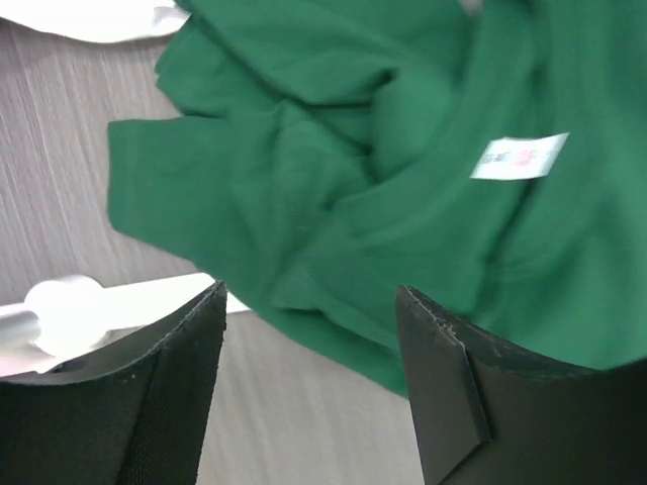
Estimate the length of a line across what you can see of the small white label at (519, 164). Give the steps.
Physical size ~ 2.2 cm
Edges: (518, 139), (521, 179)
Size in pixels = sqrt((521 - 518)**2 + (179 - 139)**2) = 40 px
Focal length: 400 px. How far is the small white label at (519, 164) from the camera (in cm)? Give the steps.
Distance = focal length * physical size / size in pixels = 400 * 2.2 / 40 = 22.0 cm
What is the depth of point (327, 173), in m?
0.212
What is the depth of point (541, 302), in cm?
21.3
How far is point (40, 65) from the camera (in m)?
0.300
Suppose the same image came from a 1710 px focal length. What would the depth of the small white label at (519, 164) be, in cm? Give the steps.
Distance = focal length * physical size / size in pixels = 1710 * 2.2 / 40 = 94.1 cm
